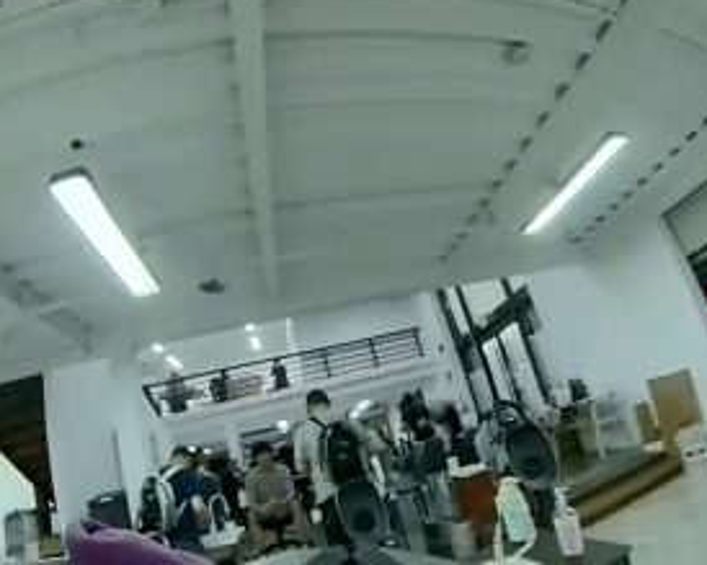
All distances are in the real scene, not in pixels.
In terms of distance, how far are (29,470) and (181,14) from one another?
5.204 m

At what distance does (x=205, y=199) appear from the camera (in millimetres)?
2364

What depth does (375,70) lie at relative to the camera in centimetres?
188.4

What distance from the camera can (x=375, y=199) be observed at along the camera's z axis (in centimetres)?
289.4

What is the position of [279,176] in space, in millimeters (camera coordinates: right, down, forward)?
(-446, -656, 2400)

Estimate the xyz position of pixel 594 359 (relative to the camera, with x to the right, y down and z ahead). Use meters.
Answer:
(2.986, 0.864, 4.320)

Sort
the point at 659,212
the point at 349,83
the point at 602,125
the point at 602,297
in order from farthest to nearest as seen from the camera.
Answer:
the point at 602,297
the point at 659,212
the point at 602,125
the point at 349,83

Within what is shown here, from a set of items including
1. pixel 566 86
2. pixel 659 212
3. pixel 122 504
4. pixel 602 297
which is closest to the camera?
pixel 566 86

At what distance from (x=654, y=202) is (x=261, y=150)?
3881 millimetres

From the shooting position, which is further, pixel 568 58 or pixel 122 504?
pixel 122 504

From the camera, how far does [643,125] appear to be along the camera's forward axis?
2.663 metres

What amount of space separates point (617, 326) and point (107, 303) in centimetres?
527.5

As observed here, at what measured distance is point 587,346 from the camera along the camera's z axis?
14.579ft

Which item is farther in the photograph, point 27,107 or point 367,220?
point 367,220

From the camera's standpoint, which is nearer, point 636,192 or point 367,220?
point 367,220

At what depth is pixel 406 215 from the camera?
3.189 meters

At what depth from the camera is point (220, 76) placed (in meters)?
1.676

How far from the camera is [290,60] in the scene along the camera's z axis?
171.1 centimetres

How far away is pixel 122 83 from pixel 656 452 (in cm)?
521.5

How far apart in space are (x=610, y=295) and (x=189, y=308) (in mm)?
4573

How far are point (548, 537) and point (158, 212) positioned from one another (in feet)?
8.515

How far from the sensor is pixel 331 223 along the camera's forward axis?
300.2cm

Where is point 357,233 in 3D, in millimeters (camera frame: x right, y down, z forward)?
(32, -404, 3239)
